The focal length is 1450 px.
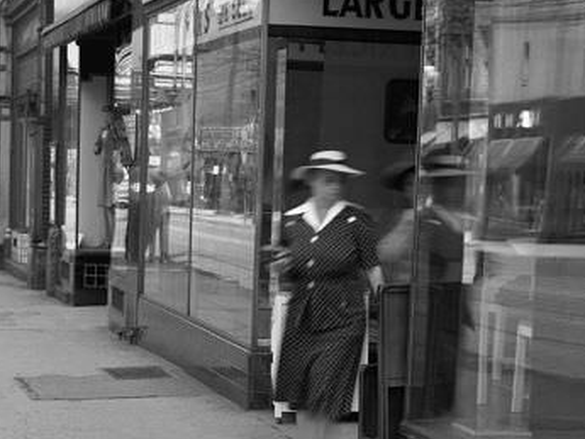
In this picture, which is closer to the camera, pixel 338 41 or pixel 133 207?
pixel 338 41

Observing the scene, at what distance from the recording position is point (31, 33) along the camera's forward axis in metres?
21.4

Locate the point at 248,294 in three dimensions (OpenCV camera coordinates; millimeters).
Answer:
(-320, 538, 10487)

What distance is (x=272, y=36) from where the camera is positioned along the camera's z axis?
1021cm

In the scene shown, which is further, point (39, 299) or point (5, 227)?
point (5, 227)

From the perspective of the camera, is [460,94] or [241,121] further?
[241,121]

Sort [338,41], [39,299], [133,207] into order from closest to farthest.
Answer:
[338,41], [133,207], [39,299]

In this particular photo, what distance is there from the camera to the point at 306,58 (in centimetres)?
1038

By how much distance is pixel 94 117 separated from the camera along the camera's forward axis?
17518 millimetres

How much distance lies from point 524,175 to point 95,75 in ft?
36.1

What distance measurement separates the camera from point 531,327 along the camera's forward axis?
730cm

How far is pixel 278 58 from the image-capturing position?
405 inches

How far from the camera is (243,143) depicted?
1080cm

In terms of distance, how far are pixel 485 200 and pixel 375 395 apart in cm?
116

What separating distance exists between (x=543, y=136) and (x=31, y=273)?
13.4m

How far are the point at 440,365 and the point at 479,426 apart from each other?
386 mm

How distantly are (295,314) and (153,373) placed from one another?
4214 millimetres

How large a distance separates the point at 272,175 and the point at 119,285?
4.57 metres

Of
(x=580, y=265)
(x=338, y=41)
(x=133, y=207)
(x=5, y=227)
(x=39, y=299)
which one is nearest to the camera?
(x=580, y=265)

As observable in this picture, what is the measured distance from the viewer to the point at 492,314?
7344mm

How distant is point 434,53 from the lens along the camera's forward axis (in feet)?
24.7

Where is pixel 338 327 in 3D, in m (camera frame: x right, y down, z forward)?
(0.24, 0.58, 7.77)

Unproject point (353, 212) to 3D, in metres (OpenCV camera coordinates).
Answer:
(0.32, -0.04, 7.75)
